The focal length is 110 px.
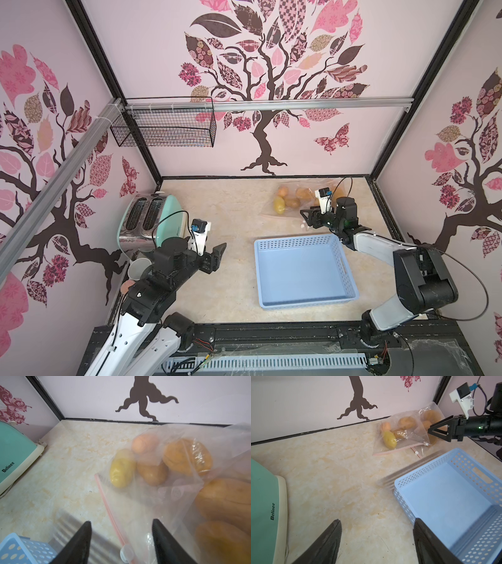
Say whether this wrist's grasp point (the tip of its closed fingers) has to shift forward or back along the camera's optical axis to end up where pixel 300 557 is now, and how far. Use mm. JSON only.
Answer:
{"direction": "back", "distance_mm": 37}

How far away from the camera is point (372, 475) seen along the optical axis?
0.426 metres

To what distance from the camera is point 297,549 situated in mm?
283

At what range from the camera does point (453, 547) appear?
31.5cm

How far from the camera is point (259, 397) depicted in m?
0.389

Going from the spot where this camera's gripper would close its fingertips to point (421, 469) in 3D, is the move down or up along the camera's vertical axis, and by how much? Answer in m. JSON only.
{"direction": "up", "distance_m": 0.049}

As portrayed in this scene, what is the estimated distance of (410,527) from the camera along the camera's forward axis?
33.4cm

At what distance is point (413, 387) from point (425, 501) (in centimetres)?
66.4

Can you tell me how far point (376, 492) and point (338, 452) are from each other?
24.9cm

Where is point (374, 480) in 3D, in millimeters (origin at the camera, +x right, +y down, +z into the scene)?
(-7, 39, 413)

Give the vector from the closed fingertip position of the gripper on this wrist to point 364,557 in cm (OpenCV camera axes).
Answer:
(-3.1, 17.0, 18.9)

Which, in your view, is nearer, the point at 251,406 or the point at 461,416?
the point at 461,416

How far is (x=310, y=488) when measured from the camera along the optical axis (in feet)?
1.228

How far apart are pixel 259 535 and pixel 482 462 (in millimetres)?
828

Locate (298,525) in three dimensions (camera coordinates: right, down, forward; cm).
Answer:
(-22.8, 15.3, 31.2)

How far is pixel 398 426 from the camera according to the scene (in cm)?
53.8

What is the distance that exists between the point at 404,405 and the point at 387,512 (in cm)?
68.6

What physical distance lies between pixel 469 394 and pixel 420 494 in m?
0.316

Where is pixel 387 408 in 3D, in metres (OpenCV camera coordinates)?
(0.069, -0.379, 0.675)

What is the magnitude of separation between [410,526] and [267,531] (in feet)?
1.210

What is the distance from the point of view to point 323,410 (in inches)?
20.45

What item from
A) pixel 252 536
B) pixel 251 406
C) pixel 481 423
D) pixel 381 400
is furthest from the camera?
pixel 381 400

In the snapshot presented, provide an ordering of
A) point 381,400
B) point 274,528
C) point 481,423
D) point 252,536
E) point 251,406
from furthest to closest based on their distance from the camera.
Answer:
1. point 381,400
2. point 251,406
3. point 481,423
4. point 274,528
5. point 252,536

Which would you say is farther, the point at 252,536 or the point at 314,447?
the point at 314,447

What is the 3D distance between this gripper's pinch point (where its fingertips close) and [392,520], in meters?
0.271

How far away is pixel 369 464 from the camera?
1.490 feet
